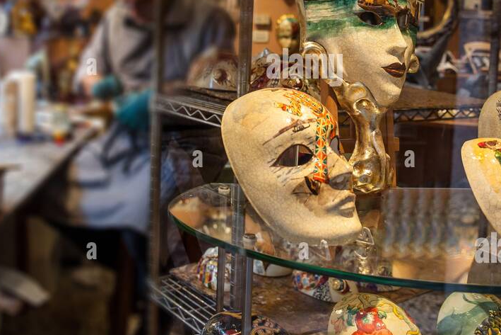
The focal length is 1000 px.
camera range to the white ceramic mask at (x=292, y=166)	113.1 cm
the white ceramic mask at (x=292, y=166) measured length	19.9 cm
